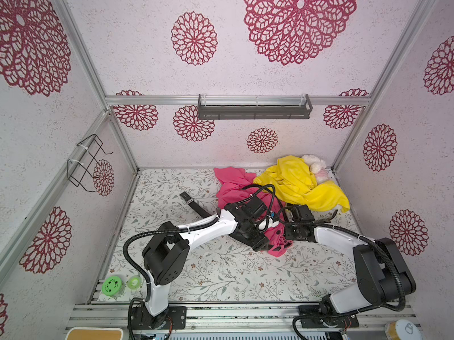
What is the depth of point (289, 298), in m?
0.800
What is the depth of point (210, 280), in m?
0.843
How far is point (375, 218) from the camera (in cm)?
95.2
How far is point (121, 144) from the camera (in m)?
1.108
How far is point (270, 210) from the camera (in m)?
0.767
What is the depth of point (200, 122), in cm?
105.2
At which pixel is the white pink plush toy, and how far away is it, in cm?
(322, 173), 106.9 cm
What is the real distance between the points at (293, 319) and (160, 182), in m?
0.884
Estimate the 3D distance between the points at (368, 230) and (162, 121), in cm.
113.0
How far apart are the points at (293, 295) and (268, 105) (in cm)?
79.7
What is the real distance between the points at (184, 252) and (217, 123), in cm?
75.6
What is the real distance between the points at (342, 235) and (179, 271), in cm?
43.3
